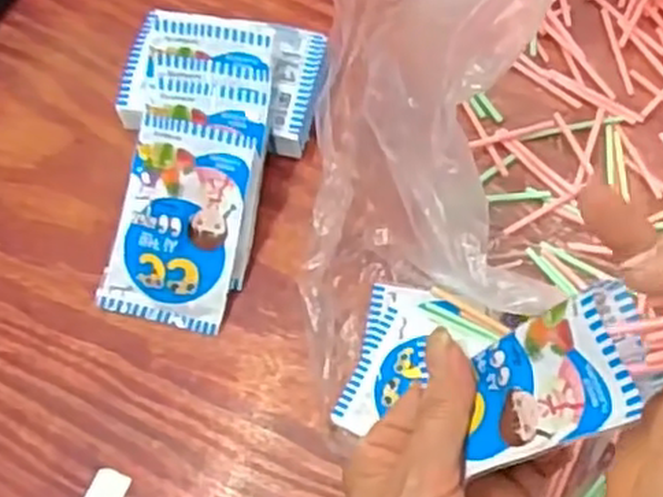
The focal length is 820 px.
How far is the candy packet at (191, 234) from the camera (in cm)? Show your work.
Edge pixels: (212, 123), (160, 324)
Actual span ≈ 10.7 cm
Span in pixels = √((212 - 160)² + (324 - 123)²) = 208 px
Distance = focal length × actual span / span in pixels = 820 × 10.7 / 208 = 42.2 cm
